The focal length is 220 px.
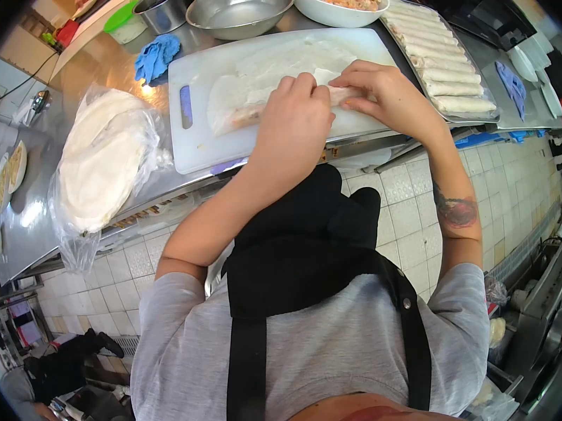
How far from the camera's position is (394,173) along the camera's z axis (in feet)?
3.691

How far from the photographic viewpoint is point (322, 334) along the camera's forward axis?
168mm

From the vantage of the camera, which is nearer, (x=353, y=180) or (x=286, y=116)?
(x=286, y=116)

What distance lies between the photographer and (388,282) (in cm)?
21.9

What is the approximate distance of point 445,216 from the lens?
0.258 meters

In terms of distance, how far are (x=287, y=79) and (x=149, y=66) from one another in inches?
9.91

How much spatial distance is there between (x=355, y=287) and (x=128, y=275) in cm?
144.7

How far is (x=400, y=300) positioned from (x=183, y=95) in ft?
1.326

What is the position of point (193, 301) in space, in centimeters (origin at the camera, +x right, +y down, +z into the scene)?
(-10.1, 10.3, 21.8)

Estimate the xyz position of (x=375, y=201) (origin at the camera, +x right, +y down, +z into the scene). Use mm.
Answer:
(319, -32, 683)

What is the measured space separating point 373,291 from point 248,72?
329 millimetres

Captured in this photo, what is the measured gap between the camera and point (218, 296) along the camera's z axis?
0.676 feet

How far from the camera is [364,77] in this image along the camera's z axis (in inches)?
7.74

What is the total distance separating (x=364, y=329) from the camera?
0.177 metres

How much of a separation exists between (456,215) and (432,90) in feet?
0.704

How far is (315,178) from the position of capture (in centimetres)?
61.3

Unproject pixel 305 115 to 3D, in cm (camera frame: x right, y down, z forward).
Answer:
(2.2, -8.7, 18.4)

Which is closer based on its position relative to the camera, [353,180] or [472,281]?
[472,281]

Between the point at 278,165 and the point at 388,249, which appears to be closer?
the point at 278,165

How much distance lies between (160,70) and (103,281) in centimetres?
173.2

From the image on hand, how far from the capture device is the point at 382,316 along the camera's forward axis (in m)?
0.185
